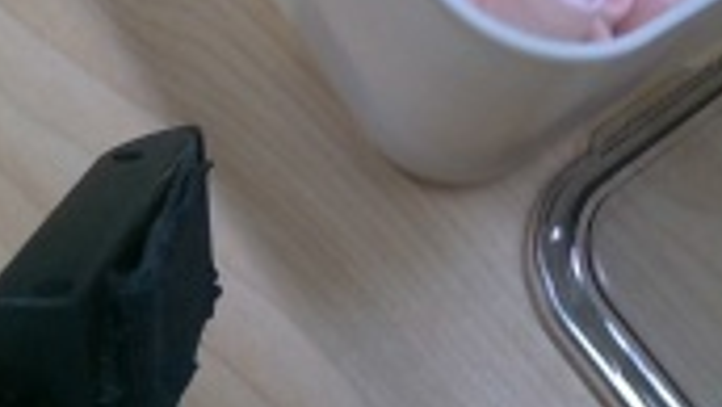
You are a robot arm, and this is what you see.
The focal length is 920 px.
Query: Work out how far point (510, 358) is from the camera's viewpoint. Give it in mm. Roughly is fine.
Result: ~206 mm.
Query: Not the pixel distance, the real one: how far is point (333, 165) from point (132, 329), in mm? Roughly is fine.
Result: ~143 mm.
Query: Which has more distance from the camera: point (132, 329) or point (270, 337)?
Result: Point (270, 337).
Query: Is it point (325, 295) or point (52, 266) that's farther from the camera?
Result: Point (325, 295).
